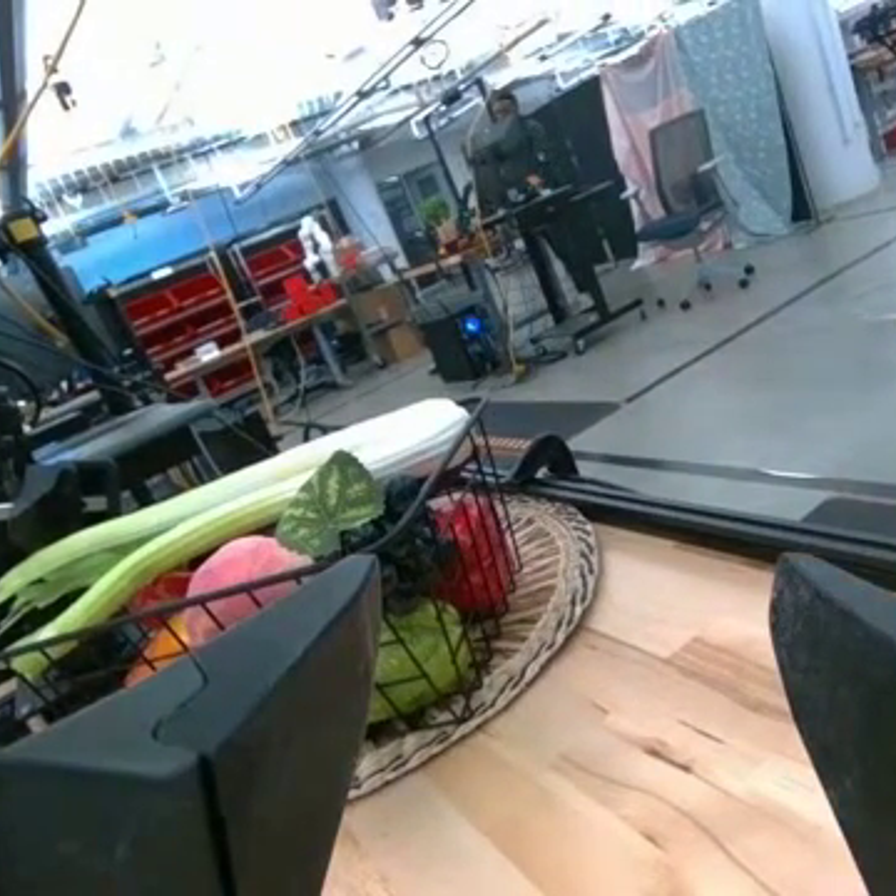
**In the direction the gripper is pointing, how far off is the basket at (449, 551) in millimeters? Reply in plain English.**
Roughly 310 millimeters.

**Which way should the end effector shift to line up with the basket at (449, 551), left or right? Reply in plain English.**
From what I can see, left.

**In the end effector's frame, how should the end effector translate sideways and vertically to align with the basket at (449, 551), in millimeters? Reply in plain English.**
It's 44 millimeters to the left and 158 millimeters down.

